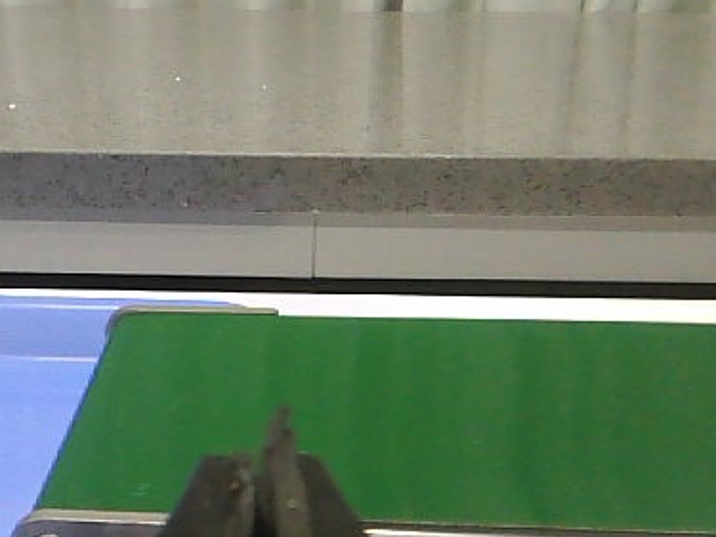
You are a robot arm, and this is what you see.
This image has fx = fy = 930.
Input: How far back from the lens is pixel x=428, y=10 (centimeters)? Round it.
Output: 116
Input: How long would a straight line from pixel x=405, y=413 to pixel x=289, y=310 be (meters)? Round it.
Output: 0.24
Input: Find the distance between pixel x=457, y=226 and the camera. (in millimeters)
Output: 617
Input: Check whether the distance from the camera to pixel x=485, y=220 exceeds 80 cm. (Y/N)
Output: N
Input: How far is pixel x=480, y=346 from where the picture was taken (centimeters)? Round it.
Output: 42
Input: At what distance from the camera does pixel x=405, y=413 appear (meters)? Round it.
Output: 0.36
